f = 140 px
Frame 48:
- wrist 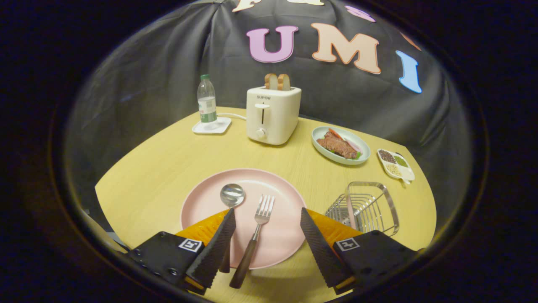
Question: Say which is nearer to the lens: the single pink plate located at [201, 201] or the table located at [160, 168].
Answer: The single pink plate.

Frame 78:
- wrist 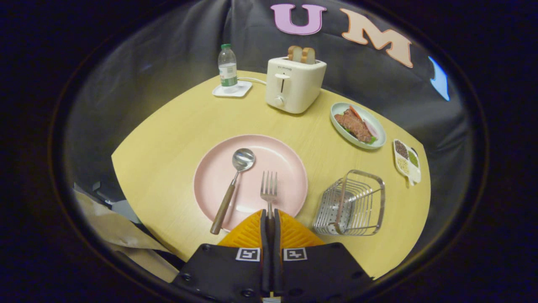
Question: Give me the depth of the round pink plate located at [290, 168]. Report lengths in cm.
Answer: 27.0 cm.

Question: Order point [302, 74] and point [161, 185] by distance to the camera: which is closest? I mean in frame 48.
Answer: Point [161, 185].

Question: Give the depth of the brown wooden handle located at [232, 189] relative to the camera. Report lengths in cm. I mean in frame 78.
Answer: 21.7 cm.

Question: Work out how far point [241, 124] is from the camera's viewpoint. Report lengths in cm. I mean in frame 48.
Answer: 49.9 cm.

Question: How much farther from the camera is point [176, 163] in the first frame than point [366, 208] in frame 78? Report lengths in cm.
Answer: 8.1 cm.

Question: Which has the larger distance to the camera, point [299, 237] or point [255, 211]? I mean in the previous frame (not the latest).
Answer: Point [255, 211].

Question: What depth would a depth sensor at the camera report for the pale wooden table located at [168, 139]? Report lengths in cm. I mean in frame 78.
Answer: 31.3 cm.

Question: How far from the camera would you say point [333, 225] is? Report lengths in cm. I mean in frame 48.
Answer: 9.9 cm.

